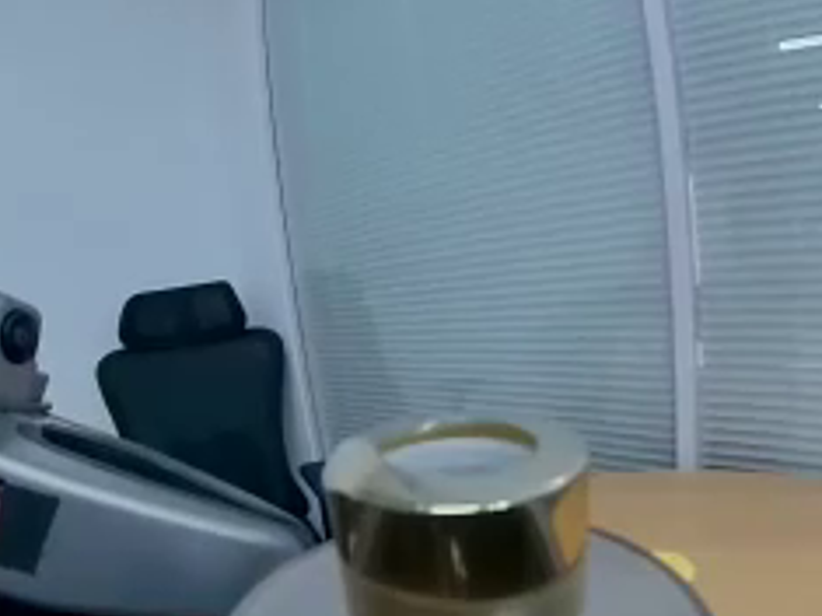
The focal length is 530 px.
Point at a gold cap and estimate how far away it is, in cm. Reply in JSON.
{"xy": [459, 533], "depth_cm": 6.0}
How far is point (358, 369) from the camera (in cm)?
137.6
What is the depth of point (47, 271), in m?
1.174
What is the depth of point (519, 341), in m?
1.056
